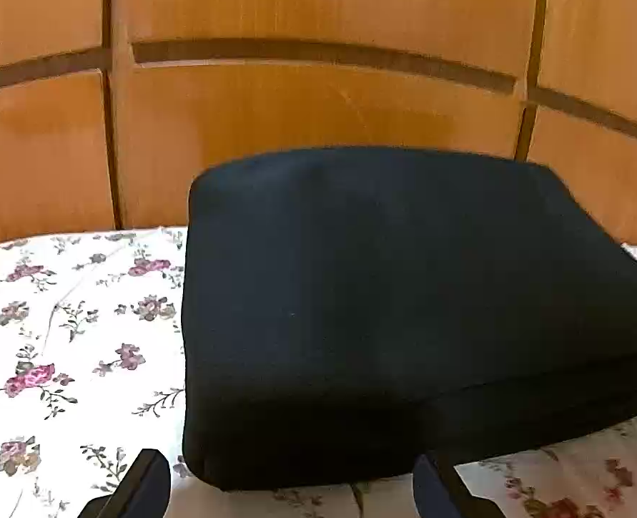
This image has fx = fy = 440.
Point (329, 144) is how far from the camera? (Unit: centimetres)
approx. 38 centimetres
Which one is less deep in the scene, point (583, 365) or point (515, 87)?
point (583, 365)
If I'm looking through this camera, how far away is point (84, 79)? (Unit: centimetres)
approx. 31 centimetres
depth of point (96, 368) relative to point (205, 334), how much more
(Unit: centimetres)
approx. 4 centimetres
